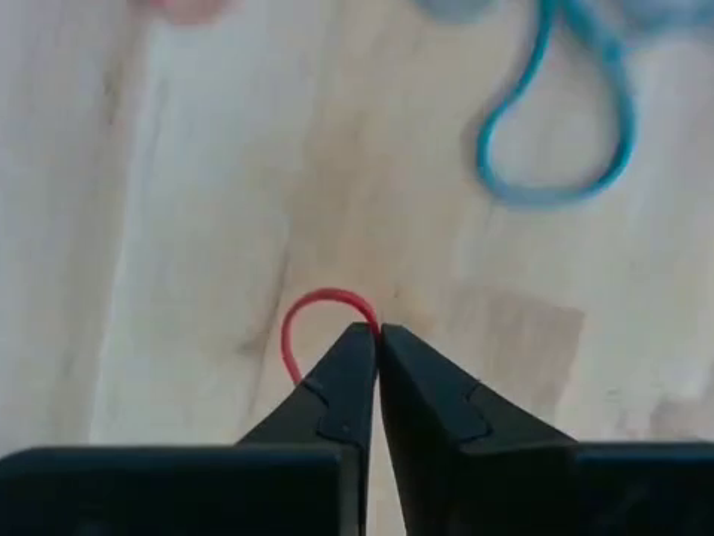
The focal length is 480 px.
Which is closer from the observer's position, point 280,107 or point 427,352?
point 427,352

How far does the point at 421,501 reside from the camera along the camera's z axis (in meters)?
0.08

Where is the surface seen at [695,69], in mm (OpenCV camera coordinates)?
(92, -54, 134)

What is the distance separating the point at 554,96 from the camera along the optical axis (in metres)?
0.13

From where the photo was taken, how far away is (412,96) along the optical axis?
0.422ft

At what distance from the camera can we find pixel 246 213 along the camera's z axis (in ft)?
0.43

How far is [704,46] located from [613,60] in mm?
25

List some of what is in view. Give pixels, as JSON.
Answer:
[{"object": "red rubber band", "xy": [311, 322]}]

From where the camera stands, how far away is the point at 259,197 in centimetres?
13.0

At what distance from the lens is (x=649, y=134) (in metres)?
0.14

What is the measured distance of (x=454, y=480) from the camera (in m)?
0.06

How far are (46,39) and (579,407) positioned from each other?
0.585 ft

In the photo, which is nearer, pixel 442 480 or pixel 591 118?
pixel 442 480

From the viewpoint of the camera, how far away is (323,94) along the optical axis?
0.13 metres

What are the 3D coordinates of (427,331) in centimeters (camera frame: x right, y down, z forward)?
(2.0, 1.8, 14.0)

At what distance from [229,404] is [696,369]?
139 mm

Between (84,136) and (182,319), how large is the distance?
55mm
